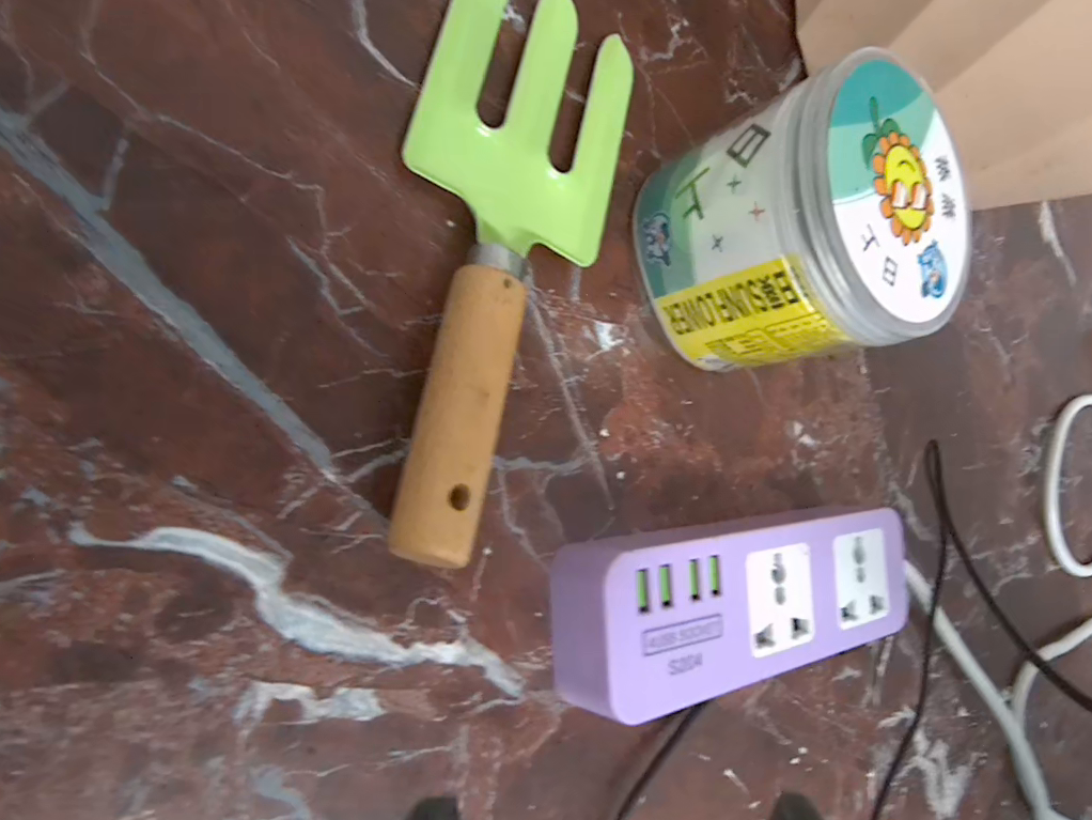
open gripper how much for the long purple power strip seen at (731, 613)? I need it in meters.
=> 0.052 m
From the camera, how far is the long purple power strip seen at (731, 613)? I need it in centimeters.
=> 24.3 cm
